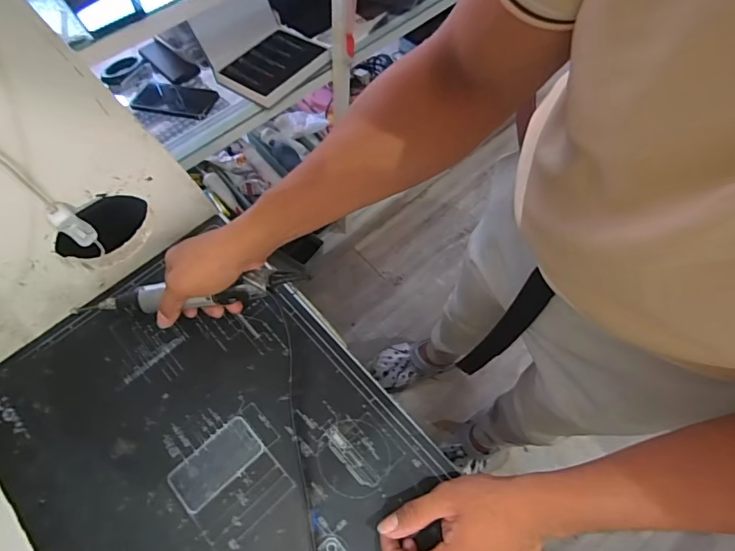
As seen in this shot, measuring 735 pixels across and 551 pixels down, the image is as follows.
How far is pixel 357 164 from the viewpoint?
38.3 centimetres

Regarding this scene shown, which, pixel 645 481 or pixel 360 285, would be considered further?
pixel 360 285

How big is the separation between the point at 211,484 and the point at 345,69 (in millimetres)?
765

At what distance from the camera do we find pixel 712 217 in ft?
0.726

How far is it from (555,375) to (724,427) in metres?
0.224

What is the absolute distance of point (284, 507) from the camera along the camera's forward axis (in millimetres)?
427

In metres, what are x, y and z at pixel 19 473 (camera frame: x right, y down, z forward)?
(-0.338, 0.191, 0.419)

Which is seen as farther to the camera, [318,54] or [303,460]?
[318,54]

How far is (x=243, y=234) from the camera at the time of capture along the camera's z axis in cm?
41.5

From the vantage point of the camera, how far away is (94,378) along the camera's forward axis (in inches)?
18.18

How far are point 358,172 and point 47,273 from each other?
0.320m

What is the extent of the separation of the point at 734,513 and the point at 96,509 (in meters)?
0.518

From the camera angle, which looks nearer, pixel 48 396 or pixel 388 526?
pixel 388 526

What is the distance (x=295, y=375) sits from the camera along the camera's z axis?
47.9 cm

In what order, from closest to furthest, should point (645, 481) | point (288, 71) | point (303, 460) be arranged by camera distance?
1. point (645, 481)
2. point (303, 460)
3. point (288, 71)

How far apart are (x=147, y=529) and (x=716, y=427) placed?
0.483 m

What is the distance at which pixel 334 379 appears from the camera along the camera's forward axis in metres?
0.484

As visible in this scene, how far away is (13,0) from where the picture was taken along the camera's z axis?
0.872ft

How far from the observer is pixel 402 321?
1344 millimetres

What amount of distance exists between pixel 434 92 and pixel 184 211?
1.030ft

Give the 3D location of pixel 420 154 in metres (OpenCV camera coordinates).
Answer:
(0.043, -0.100, 0.380)

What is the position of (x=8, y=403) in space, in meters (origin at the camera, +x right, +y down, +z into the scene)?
(-0.369, 0.132, 0.443)

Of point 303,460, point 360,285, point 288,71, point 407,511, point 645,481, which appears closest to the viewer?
point 645,481
